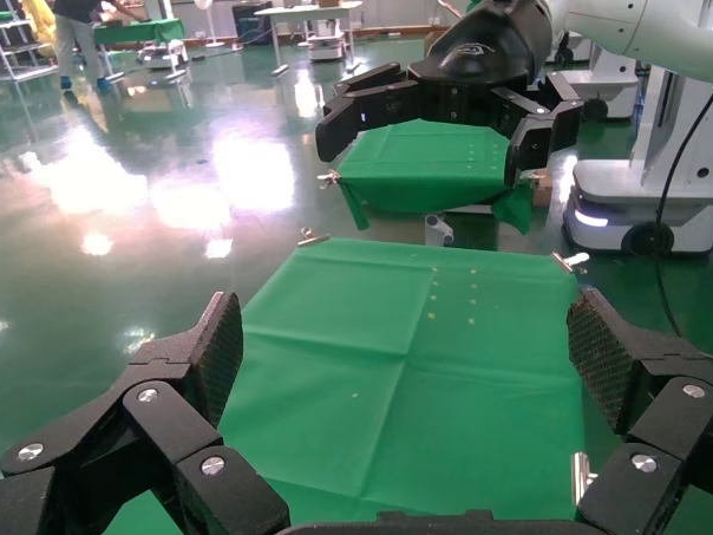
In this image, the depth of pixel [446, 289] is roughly 3.1 feet.
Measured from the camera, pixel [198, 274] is 7.4 feet away.
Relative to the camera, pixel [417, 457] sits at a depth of 2.1 feet.
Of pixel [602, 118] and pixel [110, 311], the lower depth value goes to pixel [110, 311].
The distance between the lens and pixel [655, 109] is 6.1 feet.
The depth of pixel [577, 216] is 6.7 feet.
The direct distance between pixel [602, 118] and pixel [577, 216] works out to 6.8 feet.
